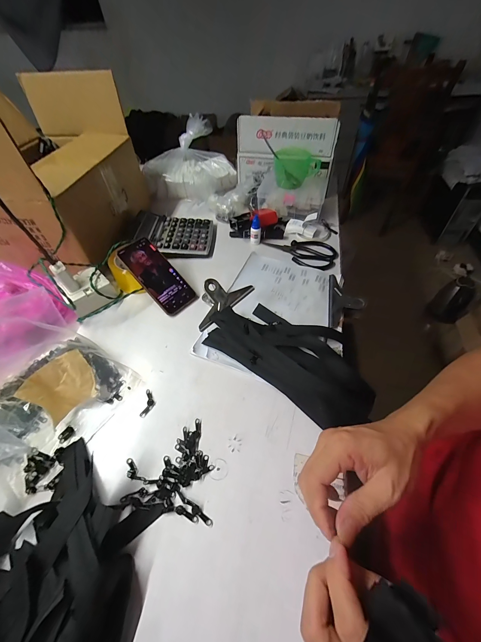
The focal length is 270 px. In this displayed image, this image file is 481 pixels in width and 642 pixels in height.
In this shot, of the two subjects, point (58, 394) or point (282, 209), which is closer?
point (58, 394)

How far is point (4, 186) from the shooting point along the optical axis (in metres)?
0.45

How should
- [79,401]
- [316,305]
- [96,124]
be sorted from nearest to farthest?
1. [79,401]
2. [316,305]
3. [96,124]

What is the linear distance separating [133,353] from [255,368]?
221 millimetres

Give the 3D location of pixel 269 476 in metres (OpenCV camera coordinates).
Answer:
(0.037, 0.201, 0.344)

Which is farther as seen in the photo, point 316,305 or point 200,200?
point 200,200

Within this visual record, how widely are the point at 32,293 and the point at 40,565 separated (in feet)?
1.33

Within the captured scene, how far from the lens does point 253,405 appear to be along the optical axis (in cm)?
40.3

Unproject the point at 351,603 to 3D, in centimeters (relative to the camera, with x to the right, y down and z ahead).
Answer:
(7.4, 18.8, 17.7)

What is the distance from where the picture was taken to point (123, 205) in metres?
0.67

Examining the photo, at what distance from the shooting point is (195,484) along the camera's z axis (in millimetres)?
340

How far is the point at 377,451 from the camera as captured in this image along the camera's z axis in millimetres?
235

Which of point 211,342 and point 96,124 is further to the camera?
point 96,124

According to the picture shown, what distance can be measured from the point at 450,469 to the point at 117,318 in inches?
23.36

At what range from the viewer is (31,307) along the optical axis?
485mm

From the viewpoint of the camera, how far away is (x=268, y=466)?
0.35 m

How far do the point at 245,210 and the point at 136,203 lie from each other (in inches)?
11.98

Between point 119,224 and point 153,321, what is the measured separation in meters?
0.30

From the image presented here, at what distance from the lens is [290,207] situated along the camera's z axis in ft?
2.37

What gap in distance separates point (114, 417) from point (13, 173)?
1.375 ft

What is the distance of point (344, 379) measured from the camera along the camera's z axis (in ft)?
1.35

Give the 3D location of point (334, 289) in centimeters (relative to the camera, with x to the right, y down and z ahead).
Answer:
(19.6, -6.6, 55.4)

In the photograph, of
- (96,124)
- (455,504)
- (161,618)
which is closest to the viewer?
(161,618)
